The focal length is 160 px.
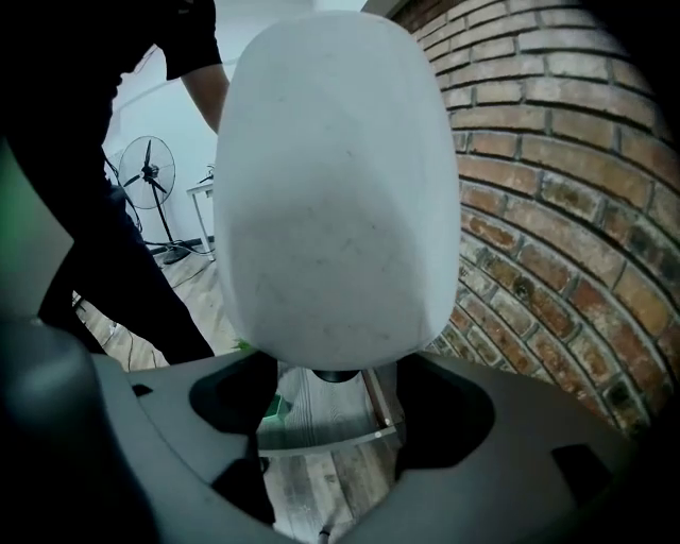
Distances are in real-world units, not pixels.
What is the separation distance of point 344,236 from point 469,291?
43.3cm

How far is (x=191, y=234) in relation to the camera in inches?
67.22

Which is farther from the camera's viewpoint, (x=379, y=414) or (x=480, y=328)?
(x=480, y=328)

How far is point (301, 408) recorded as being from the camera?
0.284 metres

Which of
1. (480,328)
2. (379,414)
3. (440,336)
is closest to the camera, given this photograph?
(379,414)

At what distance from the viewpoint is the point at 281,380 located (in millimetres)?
332

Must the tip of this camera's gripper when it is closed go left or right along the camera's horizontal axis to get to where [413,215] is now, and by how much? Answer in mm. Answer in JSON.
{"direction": "right", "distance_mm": 32}

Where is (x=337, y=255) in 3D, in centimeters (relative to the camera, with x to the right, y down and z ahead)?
(0.0, -0.5, 5.0)

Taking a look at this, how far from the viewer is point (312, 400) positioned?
0.301 metres

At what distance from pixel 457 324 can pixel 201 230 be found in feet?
6.468

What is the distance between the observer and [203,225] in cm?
129.3

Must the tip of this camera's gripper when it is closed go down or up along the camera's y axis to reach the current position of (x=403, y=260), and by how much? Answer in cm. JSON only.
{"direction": "up", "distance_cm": 5.6}

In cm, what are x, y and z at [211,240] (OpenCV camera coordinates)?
(-170.2, -41.3, 183.0)

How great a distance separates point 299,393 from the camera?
0.311 meters

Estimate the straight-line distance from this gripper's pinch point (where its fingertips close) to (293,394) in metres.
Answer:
0.318

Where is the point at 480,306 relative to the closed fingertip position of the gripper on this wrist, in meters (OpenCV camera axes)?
(0.341, 0.030, 0.196)

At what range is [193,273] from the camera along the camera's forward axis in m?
1.273

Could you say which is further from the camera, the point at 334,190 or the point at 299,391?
the point at 299,391

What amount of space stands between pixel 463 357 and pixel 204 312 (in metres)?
1.388

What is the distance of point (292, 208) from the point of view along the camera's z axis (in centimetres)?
4.8

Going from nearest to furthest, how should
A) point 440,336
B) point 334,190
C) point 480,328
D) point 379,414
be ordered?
1. point 334,190
2. point 379,414
3. point 480,328
4. point 440,336

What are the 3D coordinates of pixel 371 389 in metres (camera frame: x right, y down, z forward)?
(0.070, 0.253, 0.297)

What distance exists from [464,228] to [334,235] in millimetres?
419

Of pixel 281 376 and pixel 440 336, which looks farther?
pixel 440 336

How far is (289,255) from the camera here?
51 millimetres

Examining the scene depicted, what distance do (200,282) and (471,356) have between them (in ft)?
5.883

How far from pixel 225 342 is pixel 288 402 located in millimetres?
701
